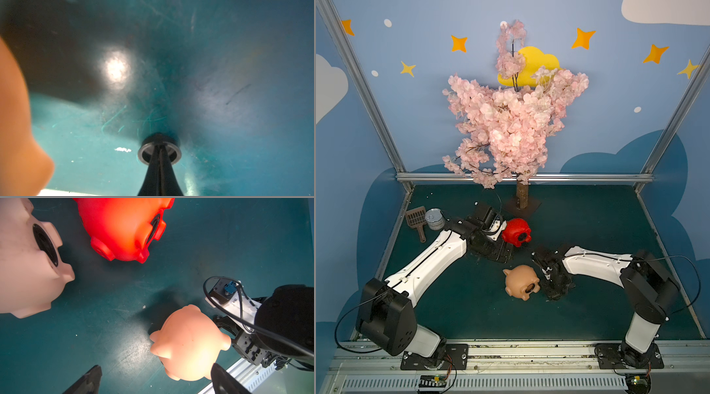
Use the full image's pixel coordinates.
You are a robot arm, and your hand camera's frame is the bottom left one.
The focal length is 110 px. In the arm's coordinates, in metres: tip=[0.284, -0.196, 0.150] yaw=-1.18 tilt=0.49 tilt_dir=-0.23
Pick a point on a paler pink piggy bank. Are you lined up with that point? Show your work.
Paler pink piggy bank: pixel (25, 269)
Going straight down, the gripper lands at: (135, 320)
Gap right in the image ≈ -0.108 m
Gap up in the image ≈ 0.076 m
Image right, in the arm's axes = (cos(yaw), sin(yaw)) = (cos(-1.18), sin(-1.18)) = (0.381, -0.925)
Image up, in the arm's axes = (-sin(yaw), cos(yaw)) = (0.925, 0.381)
Move = gap right · image right + gap up · image up = -0.108 · (0.381, -0.925) + 0.076 · (0.925, 0.381) = (0.029, 0.129) m
Target = tip + move = (0.284, -0.196) + (0.029, 0.129) = (0.313, -0.067) m
Length of the move = √(0.029² + 0.129²) = 0.132 m
Lined up (within 0.02 m)? 0.132 ≥ 0.02, so no
